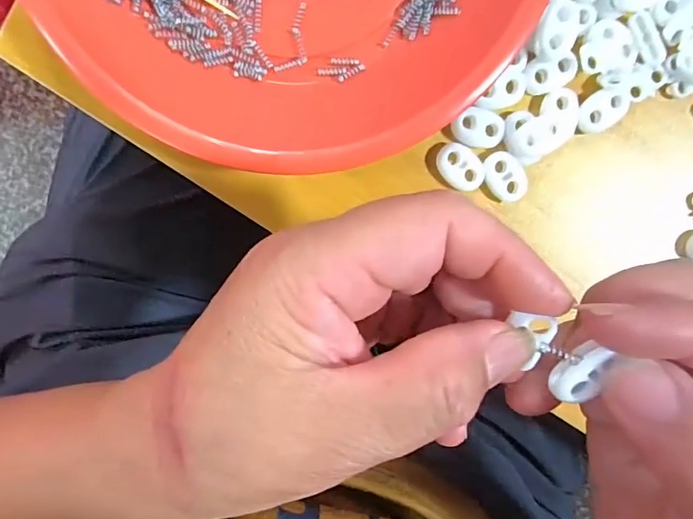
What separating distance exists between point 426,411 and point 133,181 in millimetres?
227

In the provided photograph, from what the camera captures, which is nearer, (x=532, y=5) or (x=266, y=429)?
(x=266, y=429)

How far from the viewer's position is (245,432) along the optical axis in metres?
0.105

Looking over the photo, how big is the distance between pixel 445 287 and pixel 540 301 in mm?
25

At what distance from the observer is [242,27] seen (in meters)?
0.186

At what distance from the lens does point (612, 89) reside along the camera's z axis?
7.84 inches

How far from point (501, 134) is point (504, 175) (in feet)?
0.056

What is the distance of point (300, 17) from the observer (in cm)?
18.8

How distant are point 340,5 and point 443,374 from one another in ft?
0.502

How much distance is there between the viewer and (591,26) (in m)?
0.194

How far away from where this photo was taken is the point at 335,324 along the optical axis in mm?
111

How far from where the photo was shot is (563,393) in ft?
0.412

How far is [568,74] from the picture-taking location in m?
0.198

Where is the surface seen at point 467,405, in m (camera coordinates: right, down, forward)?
(0.029, 0.035, 0.110)

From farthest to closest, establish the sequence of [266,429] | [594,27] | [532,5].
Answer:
[594,27] → [532,5] → [266,429]

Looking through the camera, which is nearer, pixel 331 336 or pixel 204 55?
pixel 331 336

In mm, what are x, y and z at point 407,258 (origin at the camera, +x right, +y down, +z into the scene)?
(14, 0, 107)

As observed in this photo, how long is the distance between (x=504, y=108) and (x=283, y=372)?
150 mm

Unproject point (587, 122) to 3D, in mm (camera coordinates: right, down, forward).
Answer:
(101, -57, 201)

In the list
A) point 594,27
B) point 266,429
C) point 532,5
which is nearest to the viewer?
point 266,429

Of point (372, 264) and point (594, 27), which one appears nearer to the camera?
point (372, 264)

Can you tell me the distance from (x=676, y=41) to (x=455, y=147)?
0.099m

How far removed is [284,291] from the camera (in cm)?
10.7
